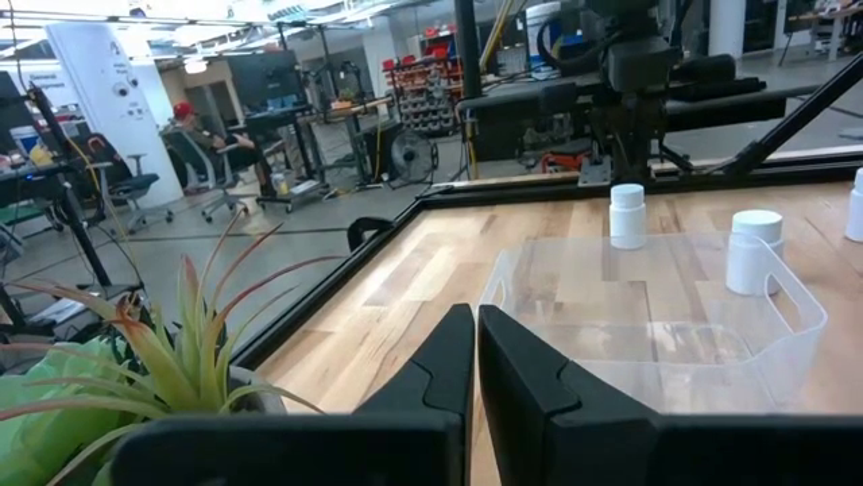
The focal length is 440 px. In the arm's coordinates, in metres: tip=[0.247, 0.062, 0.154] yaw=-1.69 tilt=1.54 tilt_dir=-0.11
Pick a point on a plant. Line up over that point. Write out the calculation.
Plant: pixel (181, 386)
Going straight down, the gripper lands: below the image
Error right in the image ≈ -0.100 m
Error up in the image ≈ 0.021 m
Image right, in the arm's axes = (cos(yaw), sin(yaw)) = (cos(-1.69), sin(-1.69)) = (-0.119, -0.993)
Image up, in the arm's axes = (-sin(yaw), cos(yaw)) = (0.993, -0.119)
Move = error right × image right + error up × image up = -0.100 × (-0.119, -0.993) + 0.021 × (0.993, -0.119) = (0.033, 0.097) m
Goal = tip + move = (0.247, 0.062) + (0.033, 0.097) = (0.280, 0.159) m
Distance to move = √(0.033² + 0.097²) = 0.102 m
Lined up to begin with (within 0.02 m)? 0.102 ≥ 0.02, so no
